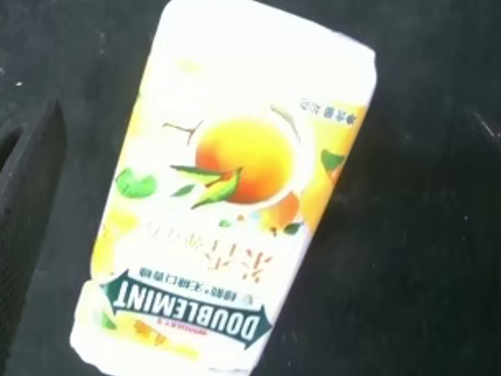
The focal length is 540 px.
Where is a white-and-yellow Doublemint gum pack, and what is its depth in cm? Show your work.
Pixel: (230, 233)
Edges: (117, 167), (314, 232)
Size in the image = √((314 − 117)² + (232 − 167)²) = 207 px
True size ≈ 4.0 cm
Depth = focal length × true size / size in the image = 540 × 4.0 / 207 = 10.4 cm
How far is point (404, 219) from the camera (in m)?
0.145
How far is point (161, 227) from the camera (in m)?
0.103
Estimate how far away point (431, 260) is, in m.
0.149
